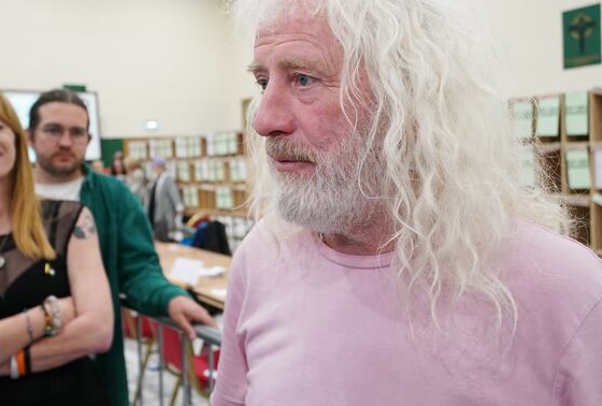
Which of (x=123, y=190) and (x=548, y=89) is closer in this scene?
(x=123, y=190)

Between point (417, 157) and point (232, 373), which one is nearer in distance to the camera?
point (417, 157)

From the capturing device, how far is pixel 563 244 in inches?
33.9

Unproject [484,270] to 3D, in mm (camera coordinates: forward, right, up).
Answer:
(865, 274, -101)

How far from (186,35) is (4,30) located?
4157 millimetres

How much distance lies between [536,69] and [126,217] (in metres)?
7.97

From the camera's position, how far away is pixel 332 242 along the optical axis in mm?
1019

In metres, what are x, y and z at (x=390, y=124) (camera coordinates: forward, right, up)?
(0.90, 0.14, 0.13)

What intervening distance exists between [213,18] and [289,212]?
13.7m

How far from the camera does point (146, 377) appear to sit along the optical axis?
429 centimetres

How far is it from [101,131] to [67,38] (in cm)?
213

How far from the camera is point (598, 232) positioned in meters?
3.84

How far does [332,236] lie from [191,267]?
2799 millimetres

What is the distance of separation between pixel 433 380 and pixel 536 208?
0.35m

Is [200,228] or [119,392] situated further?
[200,228]

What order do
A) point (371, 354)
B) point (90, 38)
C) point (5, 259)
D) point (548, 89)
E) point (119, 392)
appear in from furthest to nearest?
point (90, 38), point (548, 89), point (119, 392), point (5, 259), point (371, 354)

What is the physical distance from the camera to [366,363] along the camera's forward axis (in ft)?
2.89

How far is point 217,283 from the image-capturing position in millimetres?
3542

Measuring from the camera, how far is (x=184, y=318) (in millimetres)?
1834

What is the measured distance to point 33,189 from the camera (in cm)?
166

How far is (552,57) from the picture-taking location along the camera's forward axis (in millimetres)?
8362

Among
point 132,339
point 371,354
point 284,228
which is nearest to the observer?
point 371,354

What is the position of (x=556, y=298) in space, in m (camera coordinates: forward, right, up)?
(0.81, 0.36, -0.13)
